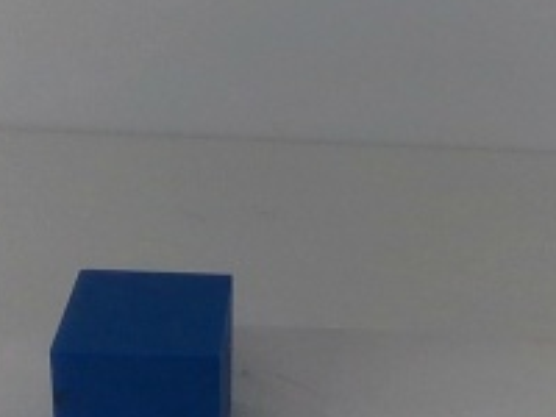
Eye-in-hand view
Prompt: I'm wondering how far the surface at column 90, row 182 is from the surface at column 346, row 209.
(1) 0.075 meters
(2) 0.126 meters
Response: 2

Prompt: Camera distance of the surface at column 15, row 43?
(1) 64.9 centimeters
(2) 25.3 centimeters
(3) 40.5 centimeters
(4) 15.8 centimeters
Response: 1

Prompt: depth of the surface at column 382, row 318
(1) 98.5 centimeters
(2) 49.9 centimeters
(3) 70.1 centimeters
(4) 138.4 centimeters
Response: 2

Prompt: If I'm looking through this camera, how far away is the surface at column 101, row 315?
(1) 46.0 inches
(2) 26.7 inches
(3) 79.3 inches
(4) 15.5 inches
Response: 4

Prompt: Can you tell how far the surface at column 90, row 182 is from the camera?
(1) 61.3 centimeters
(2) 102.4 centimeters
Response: 1

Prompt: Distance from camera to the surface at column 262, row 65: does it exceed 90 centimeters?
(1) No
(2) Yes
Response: 1

